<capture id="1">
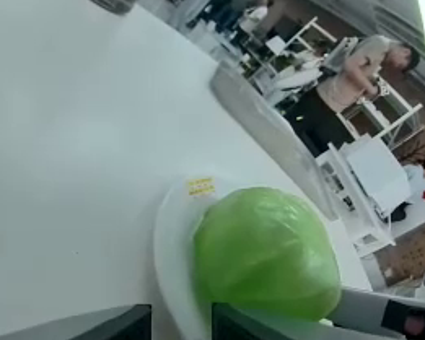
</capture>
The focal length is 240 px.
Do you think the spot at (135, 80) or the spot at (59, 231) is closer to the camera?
spot at (59, 231)
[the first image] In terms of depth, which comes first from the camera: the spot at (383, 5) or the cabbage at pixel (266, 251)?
cabbage at pixel (266, 251)
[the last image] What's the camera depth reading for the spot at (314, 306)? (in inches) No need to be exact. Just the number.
4
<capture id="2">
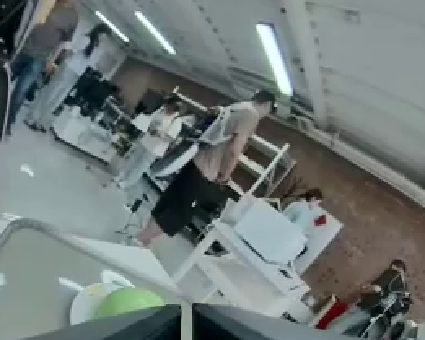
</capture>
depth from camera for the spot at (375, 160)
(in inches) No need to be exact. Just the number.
130
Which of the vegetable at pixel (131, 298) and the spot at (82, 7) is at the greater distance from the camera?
spot at (82, 7)
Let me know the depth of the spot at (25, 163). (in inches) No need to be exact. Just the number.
78
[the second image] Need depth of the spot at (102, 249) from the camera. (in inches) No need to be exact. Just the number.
16
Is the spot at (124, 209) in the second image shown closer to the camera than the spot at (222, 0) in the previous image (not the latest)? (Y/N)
Y
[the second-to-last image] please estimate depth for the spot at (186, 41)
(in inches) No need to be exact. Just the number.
18
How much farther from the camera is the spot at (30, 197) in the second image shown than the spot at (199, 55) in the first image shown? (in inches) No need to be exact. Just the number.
47
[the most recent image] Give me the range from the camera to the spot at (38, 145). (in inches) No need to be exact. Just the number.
98
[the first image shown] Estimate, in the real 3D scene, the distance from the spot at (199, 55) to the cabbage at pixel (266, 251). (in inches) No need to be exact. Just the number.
17
